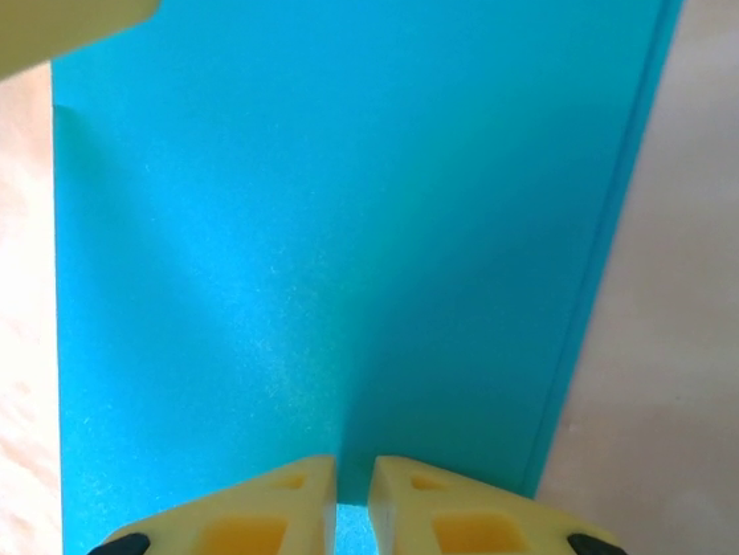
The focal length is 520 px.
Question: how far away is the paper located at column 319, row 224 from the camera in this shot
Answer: 8.1 cm, roughly.

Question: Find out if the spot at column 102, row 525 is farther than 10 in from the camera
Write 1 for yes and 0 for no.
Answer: 0

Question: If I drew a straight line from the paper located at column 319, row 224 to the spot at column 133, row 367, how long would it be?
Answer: Close to 5.7 cm.

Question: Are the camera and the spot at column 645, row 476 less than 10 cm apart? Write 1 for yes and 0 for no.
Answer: 1

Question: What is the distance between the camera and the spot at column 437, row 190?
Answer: The camera is 7.2 cm from the spot at column 437, row 190.

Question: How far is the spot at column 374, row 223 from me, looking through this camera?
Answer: That's 7.7 cm.

